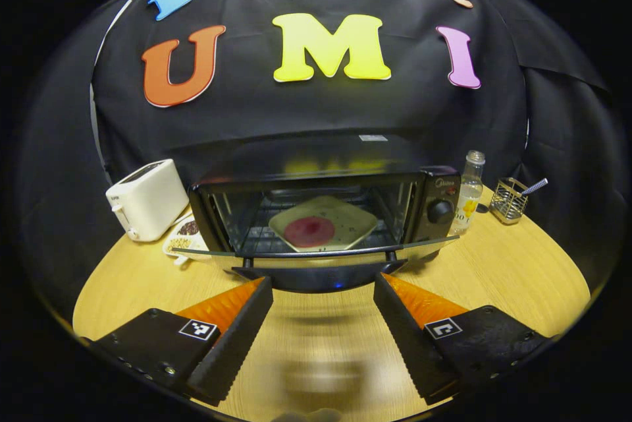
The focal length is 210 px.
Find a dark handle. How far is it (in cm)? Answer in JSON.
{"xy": [315, 277], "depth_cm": 14.6}
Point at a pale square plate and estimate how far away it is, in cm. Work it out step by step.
Position in the image: (354, 221)
Endpoints: (268, 225), (378, 220)
Size in pixels = sqrt((378 - 268)^2 + (225 - 220)^2) = 110 px
Physical size: about 17.7 cm
Distance from the camera = focal length * physical size / size in pixels = 210 * 17.7 / 110 = 33.8 cm
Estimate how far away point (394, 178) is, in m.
0.207
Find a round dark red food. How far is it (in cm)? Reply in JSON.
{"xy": [309, 232], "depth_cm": 31.4}
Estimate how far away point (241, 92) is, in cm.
46.1
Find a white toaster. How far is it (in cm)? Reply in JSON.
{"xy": [147, 199], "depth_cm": 32.6}
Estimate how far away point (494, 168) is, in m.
0.634
